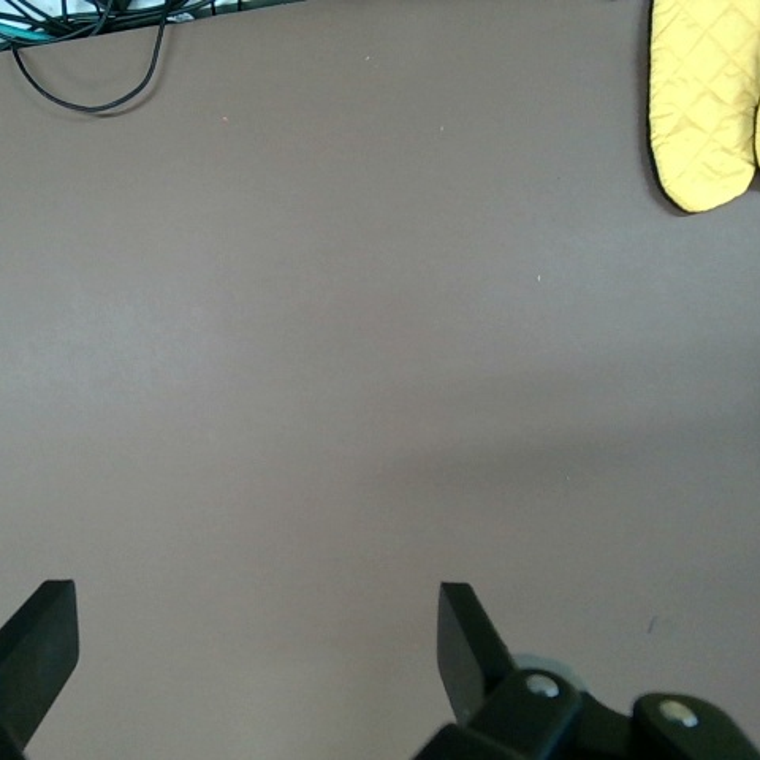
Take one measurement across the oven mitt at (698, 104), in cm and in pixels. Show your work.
True span: about 10.2 cm
Edge pixels: (650, 103), (756, 106)
Span in pixels = sqrt((756 - 650)^2 + (106 - 103)^2) = 106 px
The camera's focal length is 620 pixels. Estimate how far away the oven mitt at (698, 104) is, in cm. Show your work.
Depth = focal length * true span / span in pixels = 620 * 10.2 / 106 = 59.7 cm
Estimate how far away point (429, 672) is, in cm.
64.0
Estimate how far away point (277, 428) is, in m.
0.631
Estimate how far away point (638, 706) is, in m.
0.100
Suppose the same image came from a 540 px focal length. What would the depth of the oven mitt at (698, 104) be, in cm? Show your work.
Depth = focal length * true span / span in pixels = 540 * 10.2 / 106 = 52.0 cm
